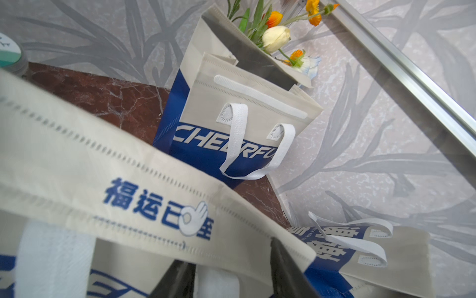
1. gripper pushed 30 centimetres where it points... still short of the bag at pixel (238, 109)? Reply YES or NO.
NO
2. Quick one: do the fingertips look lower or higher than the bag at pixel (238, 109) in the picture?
lower
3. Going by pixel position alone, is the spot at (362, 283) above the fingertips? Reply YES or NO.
NO
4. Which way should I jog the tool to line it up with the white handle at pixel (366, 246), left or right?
right
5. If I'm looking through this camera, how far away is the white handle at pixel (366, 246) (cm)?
22.7
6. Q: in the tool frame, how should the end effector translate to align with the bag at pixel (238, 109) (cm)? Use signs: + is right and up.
(0.6, 3.9)
